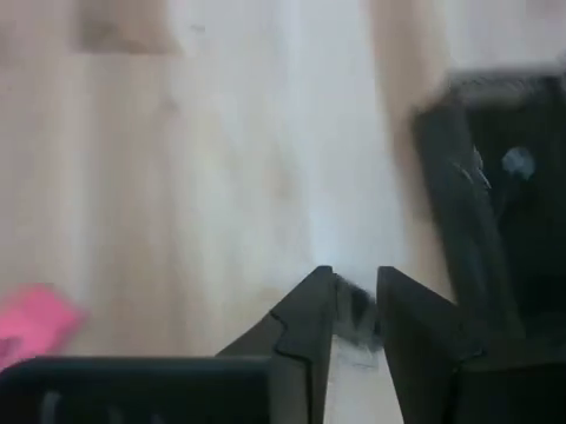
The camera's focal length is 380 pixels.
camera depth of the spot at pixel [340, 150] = 17 cm
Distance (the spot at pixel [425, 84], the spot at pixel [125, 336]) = 17 cm
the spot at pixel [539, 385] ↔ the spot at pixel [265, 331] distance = 4 cm
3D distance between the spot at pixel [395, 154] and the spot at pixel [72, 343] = 15 cm
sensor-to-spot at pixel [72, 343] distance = 14 cm
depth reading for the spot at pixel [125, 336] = 15 cm
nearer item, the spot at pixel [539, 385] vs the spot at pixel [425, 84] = The spot at pixel [539, 385]
